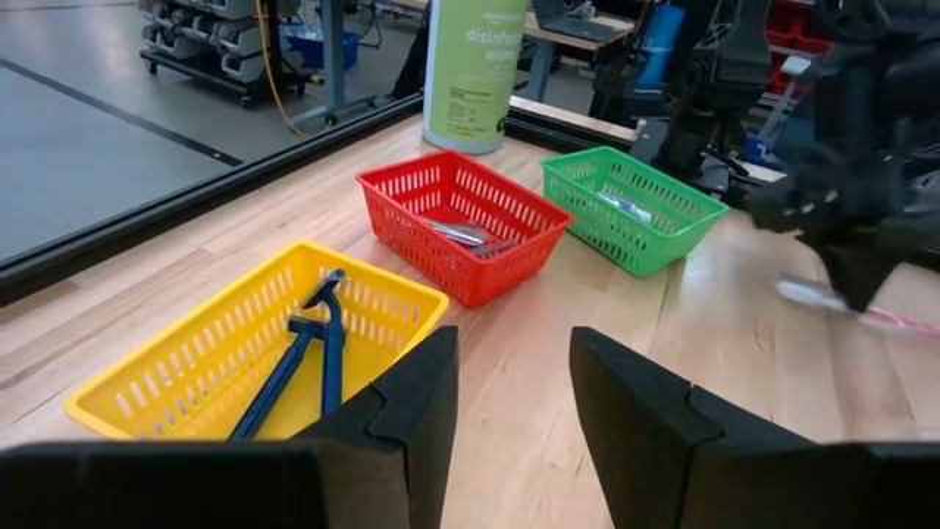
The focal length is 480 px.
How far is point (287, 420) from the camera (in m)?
0.265
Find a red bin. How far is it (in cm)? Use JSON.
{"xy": [438, 188], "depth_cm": 46.3}
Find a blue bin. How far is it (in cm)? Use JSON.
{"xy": [304, 44], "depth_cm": 299.6}
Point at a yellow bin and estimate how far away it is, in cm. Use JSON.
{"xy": [174, 394], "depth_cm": 24.4}
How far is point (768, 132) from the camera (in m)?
2.354
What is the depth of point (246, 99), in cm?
271.6
